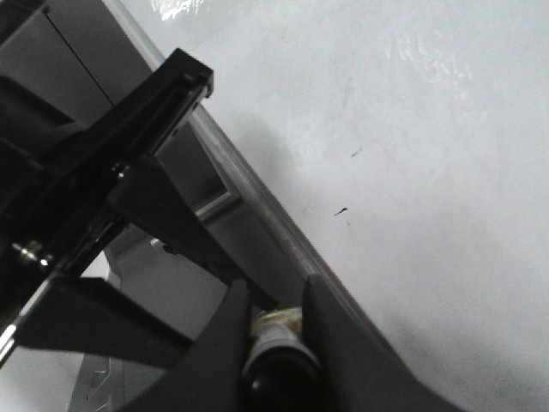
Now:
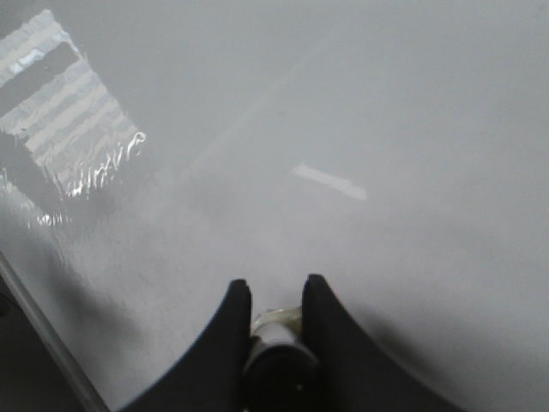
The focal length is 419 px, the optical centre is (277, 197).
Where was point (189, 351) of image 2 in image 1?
on the gripper
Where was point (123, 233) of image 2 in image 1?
out of view
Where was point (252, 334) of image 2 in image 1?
on the gripper
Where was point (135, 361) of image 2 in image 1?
[312, 94]
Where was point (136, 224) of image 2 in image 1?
out of view
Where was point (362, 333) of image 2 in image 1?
on the gripper
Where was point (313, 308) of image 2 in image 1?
on the gripper
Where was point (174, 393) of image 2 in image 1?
on the gripper
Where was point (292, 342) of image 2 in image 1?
on the gripper
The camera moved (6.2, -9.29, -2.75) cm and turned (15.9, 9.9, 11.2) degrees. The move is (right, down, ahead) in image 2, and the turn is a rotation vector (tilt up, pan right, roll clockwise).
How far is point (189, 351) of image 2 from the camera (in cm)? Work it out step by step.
Same point in image 1: it moves with the camera, so can't triangulate
Depth: about 7.7 cm
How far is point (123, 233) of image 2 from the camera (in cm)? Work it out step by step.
Same point in image 1: out of view, so can't triangulate
Depth: about 27.7 cm
